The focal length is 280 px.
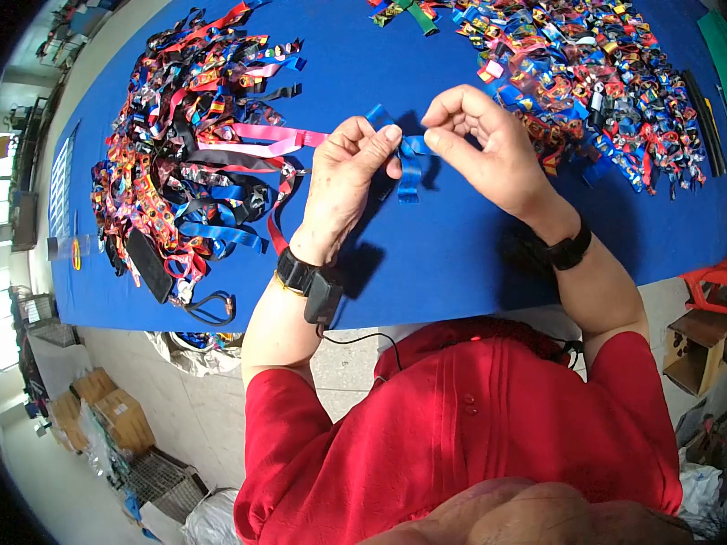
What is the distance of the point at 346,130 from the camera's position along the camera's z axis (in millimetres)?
252

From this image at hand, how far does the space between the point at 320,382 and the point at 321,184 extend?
1.201 m

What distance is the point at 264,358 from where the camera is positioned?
0.328 m

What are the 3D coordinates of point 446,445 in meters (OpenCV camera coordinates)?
(0.067, 0.146, 0.194)

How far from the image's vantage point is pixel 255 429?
259 mm

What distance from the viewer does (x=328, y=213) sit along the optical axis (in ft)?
0.837

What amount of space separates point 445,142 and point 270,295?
245mm

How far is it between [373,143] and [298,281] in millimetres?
162

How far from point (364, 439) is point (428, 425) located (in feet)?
0.197

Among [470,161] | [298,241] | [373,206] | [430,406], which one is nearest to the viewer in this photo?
[470,161]

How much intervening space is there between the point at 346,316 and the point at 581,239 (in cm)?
29.5

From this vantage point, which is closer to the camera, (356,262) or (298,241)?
(298,241)

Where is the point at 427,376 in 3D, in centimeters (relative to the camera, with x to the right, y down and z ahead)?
(6.3, 10.6, 26.4)

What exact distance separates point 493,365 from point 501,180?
0.608ft

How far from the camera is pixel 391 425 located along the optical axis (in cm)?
22.6

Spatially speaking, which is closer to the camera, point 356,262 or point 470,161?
point 470,161

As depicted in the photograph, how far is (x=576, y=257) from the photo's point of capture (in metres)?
0.217

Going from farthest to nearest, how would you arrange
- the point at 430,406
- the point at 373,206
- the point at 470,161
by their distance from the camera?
1. the point at 373,206
2. the point at 430,406
3. the point at 470,161

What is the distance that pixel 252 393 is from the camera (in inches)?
12.32

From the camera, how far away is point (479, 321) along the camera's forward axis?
42.3 centimetres

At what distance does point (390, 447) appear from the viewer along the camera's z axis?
20.6 cm

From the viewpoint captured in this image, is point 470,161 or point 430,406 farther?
point 430,406

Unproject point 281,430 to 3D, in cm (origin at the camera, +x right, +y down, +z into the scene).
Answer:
(-8.7, 16.3, 24.8)
